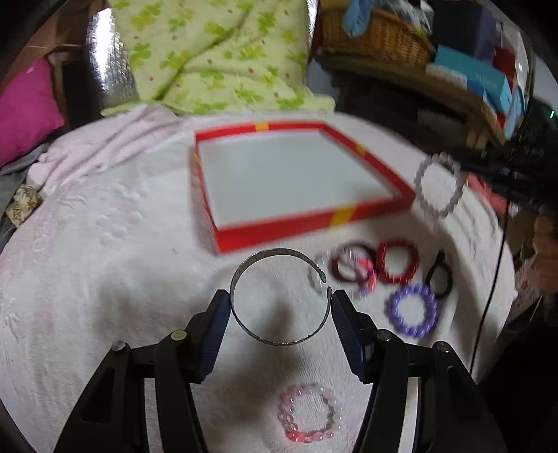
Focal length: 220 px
> Note to self: check how much farther the spot at <180, 210> is from the camera than the spot at <110, 263>. Roughly is fine. Write numbers in words.
six centimetres
> Report the depth value at the spot at <259, 75>. Roughly is fine. Write numbers in words.
sixty-three centimetres
> How far from the camera would you say the spot at <212, 181> is? Roughly is fine. Write numbers in words.
twenty-seven centimetres
